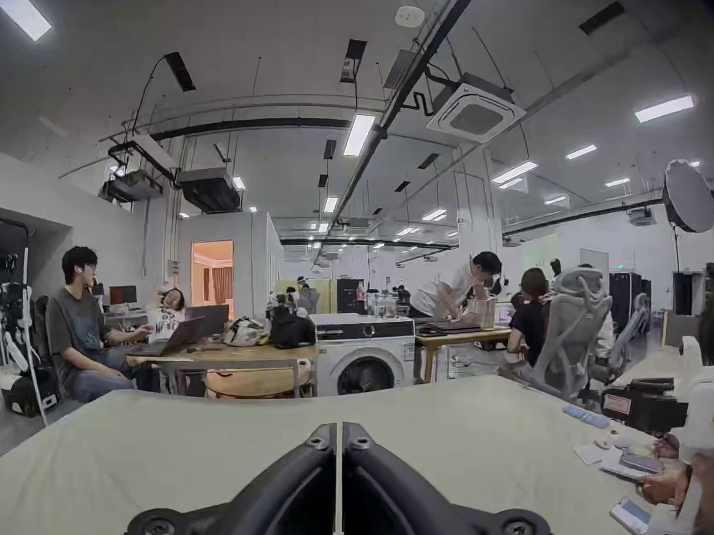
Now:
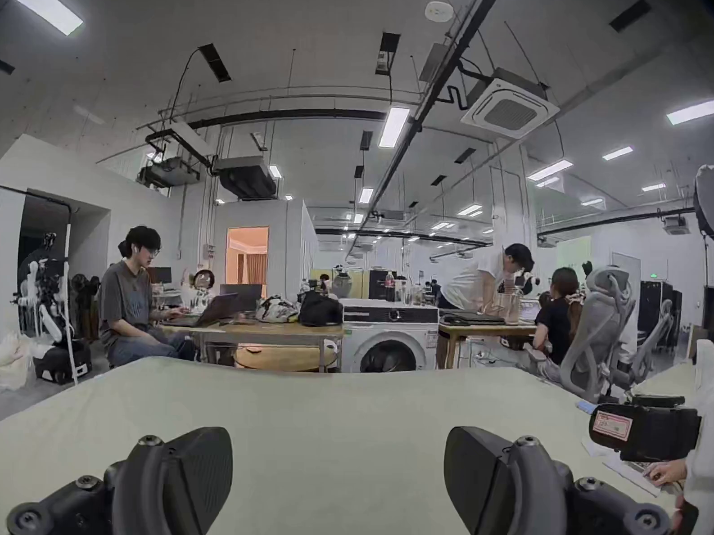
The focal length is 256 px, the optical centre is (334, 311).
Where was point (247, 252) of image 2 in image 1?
[212, 266]
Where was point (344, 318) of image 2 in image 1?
[317, 337]
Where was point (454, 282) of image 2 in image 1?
[424, 290]
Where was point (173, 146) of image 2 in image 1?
[136, 159]
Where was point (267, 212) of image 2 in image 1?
[232, 224]
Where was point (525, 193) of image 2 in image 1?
[489, 195]
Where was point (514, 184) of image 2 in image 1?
[478, 187]
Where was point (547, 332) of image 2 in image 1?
[521, 336]
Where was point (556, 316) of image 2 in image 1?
[529, 318]
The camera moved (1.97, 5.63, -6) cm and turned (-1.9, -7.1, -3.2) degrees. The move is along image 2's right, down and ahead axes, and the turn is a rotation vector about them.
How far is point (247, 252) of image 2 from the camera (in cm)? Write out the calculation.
Match in image 1: (212, 266)
Lens distortion: too large to triangulate
Estimated depth ≈ 635.5 cm
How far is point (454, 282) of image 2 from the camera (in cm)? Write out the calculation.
Match in image 1: (424, 290)
Lens distortion: too large to triangulate
Estimated depth ≈ 214.3 cm
